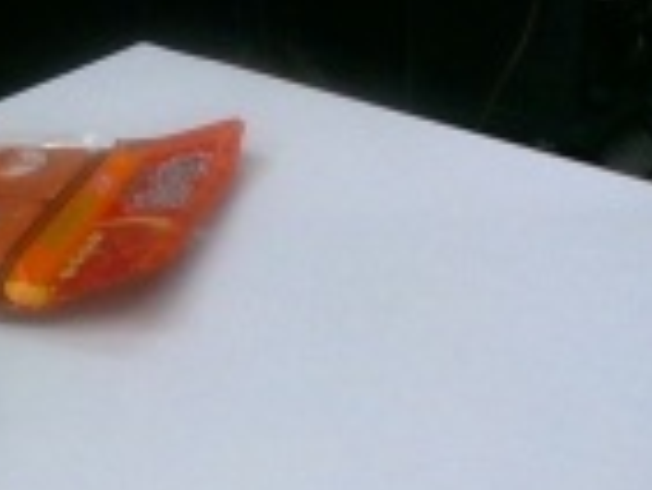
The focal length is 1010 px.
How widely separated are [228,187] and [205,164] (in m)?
0.019

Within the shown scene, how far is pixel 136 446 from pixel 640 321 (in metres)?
0.222

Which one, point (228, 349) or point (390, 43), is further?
point (390, 43)

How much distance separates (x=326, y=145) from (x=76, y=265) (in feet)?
0.620

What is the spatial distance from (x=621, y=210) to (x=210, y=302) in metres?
0.218

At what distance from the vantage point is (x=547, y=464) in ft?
1.220

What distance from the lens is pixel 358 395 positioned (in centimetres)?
41.1

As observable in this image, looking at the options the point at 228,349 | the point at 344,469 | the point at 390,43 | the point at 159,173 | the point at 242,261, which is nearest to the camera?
the point at 344,469

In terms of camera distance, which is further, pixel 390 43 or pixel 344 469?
pixel 390 43

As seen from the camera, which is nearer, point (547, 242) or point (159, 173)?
point (547, 242)

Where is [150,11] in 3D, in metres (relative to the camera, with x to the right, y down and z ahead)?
(-0.296, -0.388, 1.673)

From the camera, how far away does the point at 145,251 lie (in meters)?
0.490

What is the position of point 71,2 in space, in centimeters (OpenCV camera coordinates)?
(-39.3, -37.2, 153.2)

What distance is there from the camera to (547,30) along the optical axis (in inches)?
66.78

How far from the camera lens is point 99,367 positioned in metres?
0.434

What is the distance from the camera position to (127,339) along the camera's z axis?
451 millimetres

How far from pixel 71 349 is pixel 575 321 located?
224 millimetres

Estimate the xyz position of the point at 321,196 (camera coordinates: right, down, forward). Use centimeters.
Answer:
(-0.4, -2.6, 56.1)

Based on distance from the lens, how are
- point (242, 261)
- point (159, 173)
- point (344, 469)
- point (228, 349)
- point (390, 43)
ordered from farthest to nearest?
point (390, 43), point (159, 173), point (242, 261), point (228, 349), point (344, 469)

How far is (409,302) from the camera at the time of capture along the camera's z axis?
0.468 meters

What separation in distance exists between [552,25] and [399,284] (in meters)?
1.308

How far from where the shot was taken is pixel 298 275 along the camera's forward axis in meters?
0.491

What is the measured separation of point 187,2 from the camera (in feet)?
5.673
